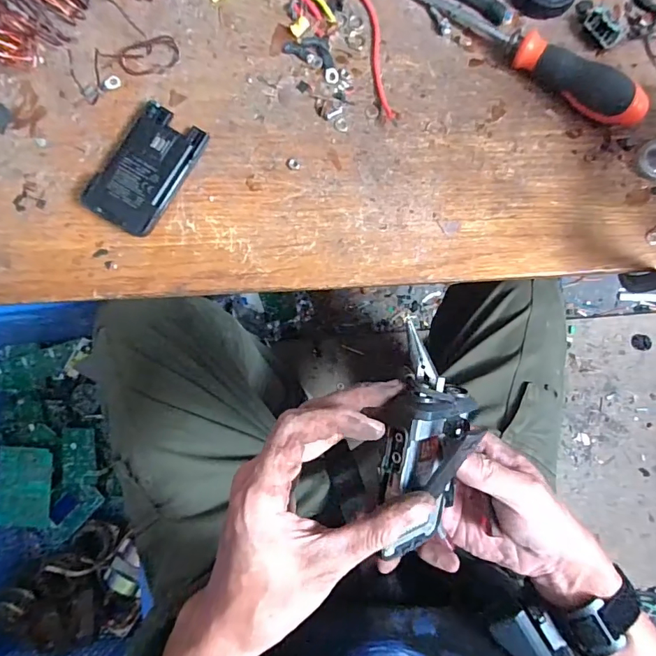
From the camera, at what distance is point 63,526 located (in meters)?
0.94

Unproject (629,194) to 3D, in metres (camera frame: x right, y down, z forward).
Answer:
(0.235, -0.104, 0.327)

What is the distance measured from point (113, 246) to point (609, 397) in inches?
41.52

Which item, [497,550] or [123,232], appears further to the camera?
[123,232]

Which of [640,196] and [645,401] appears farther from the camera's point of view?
[645,401]

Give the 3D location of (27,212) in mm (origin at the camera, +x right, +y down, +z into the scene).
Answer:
(-216, -84, 350)

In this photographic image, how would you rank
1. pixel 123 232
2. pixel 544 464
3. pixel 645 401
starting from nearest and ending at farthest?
pixel 123 232 → pixel 544 464 → pixel 645 401

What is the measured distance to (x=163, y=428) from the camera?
47.4cm

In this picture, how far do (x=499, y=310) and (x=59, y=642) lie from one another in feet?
3.12

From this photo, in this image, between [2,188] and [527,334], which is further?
[527,334]

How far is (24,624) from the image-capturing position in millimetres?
856

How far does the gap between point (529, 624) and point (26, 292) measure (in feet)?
1.43

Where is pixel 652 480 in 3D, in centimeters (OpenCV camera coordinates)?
(74.5, 34.9, 95.2)

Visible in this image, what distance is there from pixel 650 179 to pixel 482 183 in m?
0.13

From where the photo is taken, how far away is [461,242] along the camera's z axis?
0.33 metres

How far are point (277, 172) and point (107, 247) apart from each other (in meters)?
0.14

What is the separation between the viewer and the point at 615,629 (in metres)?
0.28

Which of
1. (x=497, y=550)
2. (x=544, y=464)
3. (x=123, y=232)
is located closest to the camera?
(x=497, y=550)

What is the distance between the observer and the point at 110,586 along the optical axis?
87.3 centimetres

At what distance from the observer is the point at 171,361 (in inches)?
18.96

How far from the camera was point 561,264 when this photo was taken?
327 mm

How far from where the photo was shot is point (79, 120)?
353mm

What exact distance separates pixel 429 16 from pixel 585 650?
1.557ft
